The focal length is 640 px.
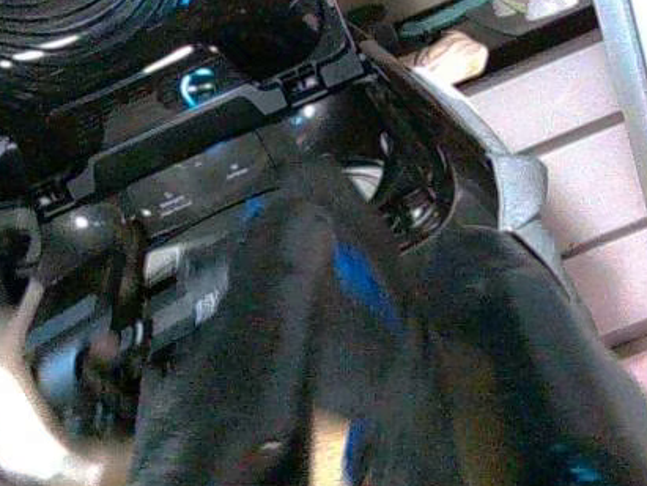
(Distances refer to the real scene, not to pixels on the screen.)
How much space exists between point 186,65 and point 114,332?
0.59 meters

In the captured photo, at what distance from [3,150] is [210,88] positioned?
564mm

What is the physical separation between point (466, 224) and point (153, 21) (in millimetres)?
475

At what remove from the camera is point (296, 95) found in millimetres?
706

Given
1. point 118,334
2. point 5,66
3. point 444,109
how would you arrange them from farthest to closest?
point 5,66, point 444,109, point 118,334

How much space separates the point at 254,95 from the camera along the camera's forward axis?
2.379ft

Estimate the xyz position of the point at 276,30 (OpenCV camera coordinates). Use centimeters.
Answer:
(-5.3, -23.6, 69.1)

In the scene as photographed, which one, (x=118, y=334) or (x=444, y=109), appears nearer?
(x=118, y=334)

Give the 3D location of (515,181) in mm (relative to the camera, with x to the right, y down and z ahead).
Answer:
(122, -39, 403)

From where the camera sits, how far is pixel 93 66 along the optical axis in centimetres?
71.7

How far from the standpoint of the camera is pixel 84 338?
0.593ft

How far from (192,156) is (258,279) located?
71.9cm

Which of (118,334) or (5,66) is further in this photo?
(5,66)

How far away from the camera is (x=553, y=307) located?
0.07m

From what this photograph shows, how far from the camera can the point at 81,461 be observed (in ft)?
0.64

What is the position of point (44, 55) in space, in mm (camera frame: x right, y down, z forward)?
(-317, -213, 711)

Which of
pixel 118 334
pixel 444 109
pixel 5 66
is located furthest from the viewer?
pixel 5 66

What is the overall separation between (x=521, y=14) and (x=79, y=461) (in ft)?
3.44

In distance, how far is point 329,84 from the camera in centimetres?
69.4

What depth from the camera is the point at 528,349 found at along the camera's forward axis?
66 millimetres

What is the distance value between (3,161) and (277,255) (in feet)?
0.45

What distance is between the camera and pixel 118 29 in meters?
0.70
